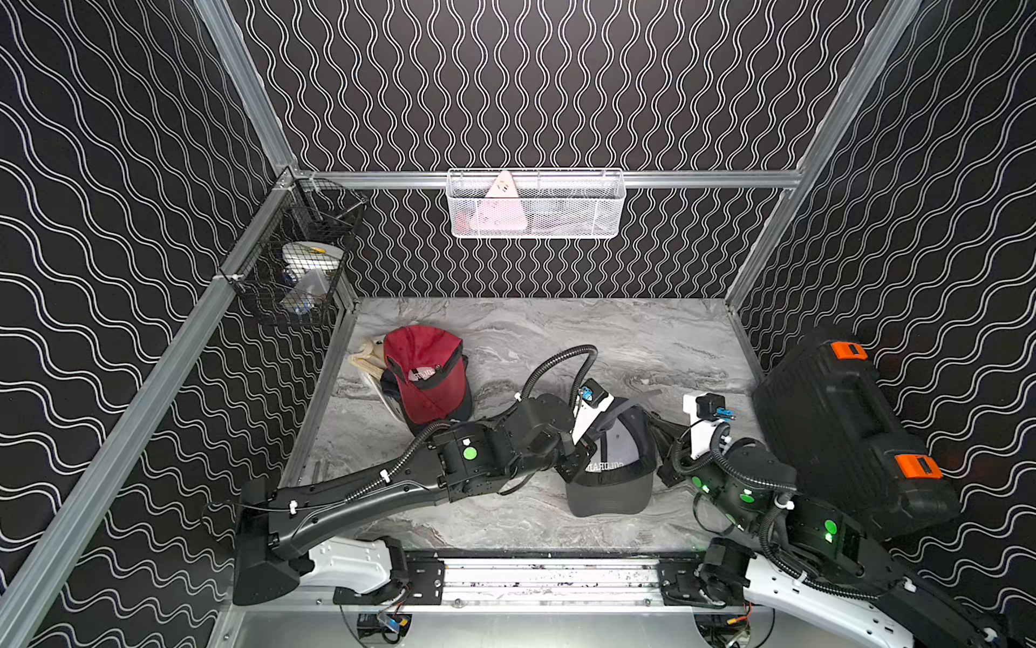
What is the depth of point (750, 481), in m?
0.40
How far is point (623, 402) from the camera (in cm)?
65.2
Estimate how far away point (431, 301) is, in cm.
123.4
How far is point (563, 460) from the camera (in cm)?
57.0
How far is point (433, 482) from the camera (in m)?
0.45
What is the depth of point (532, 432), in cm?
46.7
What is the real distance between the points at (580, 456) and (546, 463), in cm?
5.4
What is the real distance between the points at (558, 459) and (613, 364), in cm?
56.7
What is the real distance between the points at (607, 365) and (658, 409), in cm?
17.2
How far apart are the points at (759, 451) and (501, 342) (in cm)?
73.9
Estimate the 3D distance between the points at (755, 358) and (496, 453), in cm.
97.0
